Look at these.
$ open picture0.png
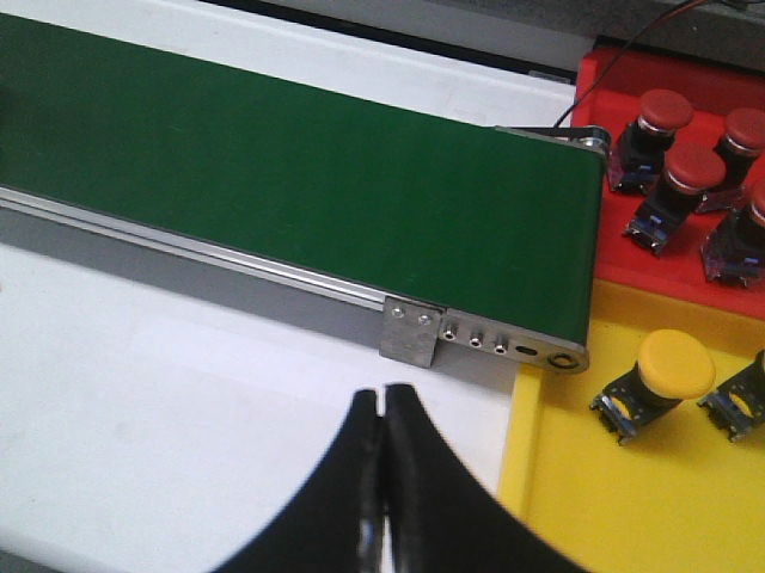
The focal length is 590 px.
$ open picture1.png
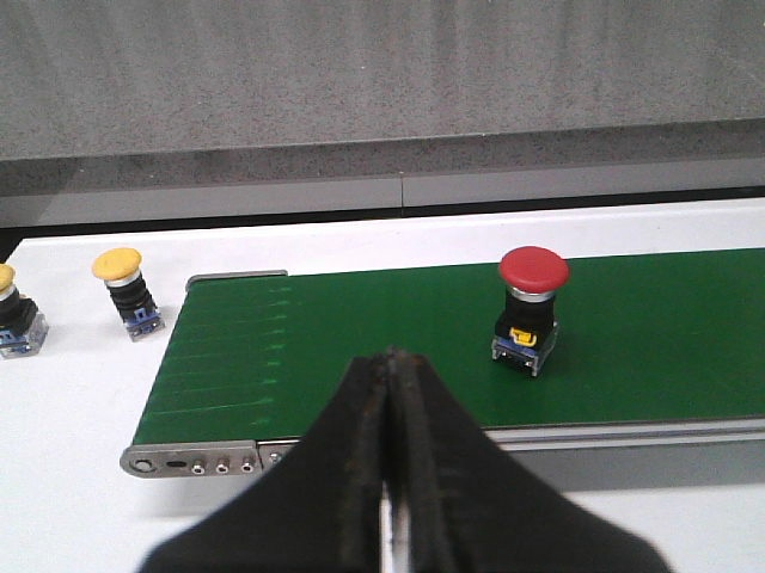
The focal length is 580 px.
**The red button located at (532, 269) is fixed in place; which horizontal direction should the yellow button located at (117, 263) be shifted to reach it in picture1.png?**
Right

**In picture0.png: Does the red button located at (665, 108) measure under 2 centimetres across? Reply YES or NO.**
NO

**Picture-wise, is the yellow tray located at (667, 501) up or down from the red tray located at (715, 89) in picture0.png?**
Down

